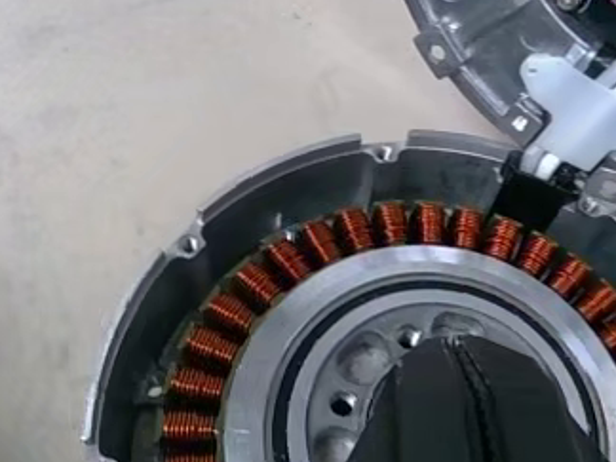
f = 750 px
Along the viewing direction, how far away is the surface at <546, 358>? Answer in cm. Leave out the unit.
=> 10.9
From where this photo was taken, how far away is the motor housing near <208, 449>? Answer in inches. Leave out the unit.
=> 4.0
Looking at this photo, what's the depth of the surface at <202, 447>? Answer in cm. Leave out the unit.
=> 10.2
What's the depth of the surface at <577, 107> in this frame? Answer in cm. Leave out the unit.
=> 11.0
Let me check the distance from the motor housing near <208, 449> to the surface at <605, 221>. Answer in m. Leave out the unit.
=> 0.070
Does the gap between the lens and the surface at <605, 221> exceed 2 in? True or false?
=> true
